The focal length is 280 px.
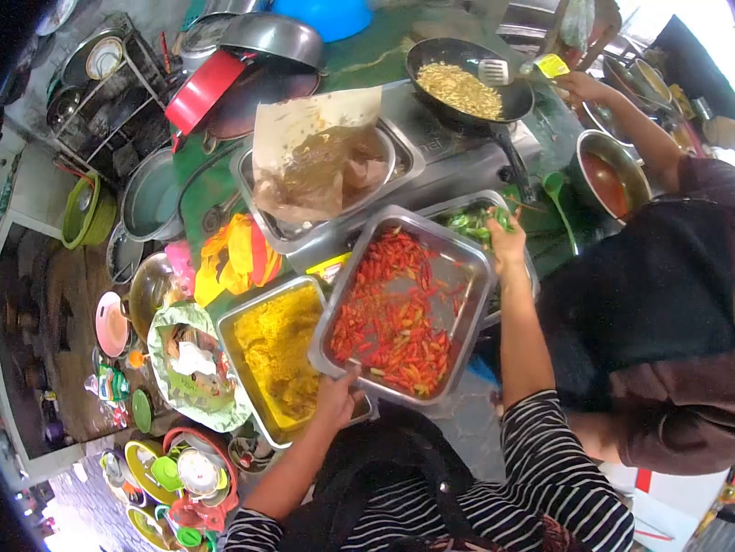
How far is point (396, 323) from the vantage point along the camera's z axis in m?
0.522

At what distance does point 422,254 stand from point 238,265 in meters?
0.386

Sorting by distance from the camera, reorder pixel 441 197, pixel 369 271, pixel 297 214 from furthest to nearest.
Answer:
1. pixel 441 197
2. pixel 369 271
3. pixel 297 214

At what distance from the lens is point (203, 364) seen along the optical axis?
27.52 inches

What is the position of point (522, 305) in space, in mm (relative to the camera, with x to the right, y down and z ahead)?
(231, 44, 376)

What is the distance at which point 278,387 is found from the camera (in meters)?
0.583

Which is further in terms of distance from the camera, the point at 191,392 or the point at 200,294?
the point at 191,392

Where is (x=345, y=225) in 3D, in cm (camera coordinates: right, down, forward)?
(-4.4, -10.2, 56.6)

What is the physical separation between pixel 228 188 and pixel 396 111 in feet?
1.520

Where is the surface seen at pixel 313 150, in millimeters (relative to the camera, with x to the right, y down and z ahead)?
(-113, -252, 525)

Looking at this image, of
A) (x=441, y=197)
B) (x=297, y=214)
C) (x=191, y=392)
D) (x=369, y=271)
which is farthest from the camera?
(x=191, y=392)

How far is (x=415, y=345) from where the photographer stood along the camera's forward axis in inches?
20.51

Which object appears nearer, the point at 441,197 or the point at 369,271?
the point at 369,271

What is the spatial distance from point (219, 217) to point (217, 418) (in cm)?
54.9

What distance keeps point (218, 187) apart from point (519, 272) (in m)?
0.710

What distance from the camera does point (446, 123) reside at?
0.591 meters

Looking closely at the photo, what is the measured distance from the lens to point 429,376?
19.85 inches

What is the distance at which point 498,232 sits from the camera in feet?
1.425

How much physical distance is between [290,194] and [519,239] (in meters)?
0.407

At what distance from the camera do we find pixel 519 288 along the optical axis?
1.254ft

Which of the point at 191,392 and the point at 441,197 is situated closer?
the point at 441,197

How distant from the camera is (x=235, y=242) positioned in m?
0.542

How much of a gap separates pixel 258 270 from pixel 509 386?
54.1cm
